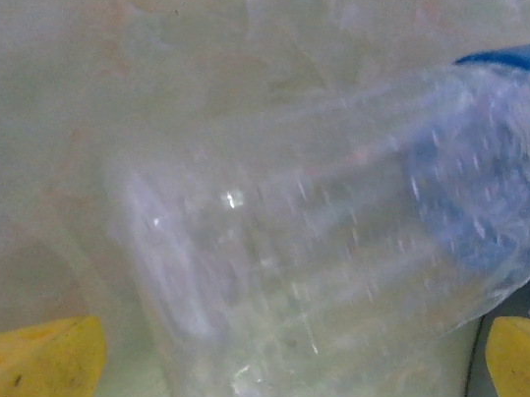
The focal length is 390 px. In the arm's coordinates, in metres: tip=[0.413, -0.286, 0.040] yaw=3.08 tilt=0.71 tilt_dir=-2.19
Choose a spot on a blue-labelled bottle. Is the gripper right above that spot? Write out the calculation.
Blue-labelled bottle: pixel (311, 240)
Where the gripper would land: (270, 298)
Gap right in the picture ≈ 0.012 m
Gap up in the picture ≈ 0.017 m
Picture right, in the arm's axes = (cos(yaw), sin(yaw)) = (cos(3.08), sin(3.08)) = (-0.998, 0.062)
Picture up, in the arm's axes = (-sin(yaw), cos(yaw)) = (-0.062, -0.998)
Move = gap right * picture right + gap up * picture up = 0.012 * (-0.998, 0.062) + 0.017 * (-0.062, -0.998) = (-0.013, -0.016) m
New position = tip + move = (0.413, -0.286) + (-0.013, -0.016) = (0.400, -0.302) m
Length of the move = sqrt((-0.013)^2 + (-0.016)^2) = 0.021 m
Lined up (within 0.02 m)? 0.021 >= 0.02, so no
